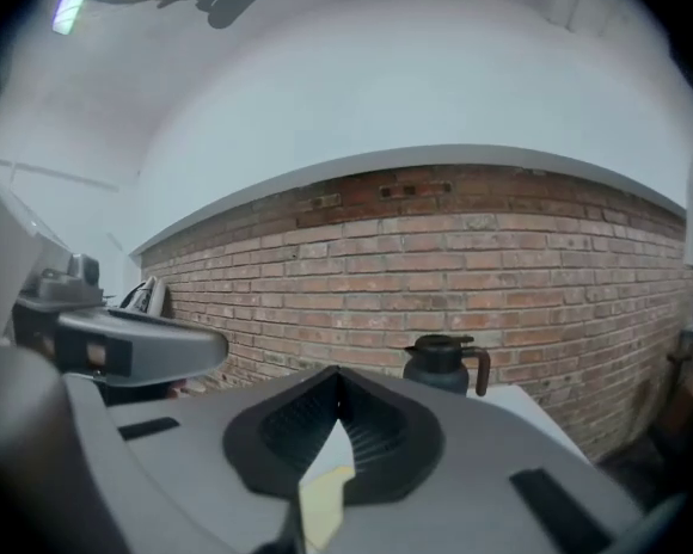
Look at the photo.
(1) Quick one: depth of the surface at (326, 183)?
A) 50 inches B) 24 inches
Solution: B
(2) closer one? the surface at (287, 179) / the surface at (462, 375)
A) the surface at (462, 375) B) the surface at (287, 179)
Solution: A
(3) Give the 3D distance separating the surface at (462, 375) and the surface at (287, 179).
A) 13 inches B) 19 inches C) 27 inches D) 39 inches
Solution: C
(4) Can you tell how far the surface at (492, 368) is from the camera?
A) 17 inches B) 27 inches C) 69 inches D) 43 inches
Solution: A
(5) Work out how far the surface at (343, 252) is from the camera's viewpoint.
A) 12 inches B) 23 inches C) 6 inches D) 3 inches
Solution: B
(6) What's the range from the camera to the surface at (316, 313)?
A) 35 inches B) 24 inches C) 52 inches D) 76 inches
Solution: B
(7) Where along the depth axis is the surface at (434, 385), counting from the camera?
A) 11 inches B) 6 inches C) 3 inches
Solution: A
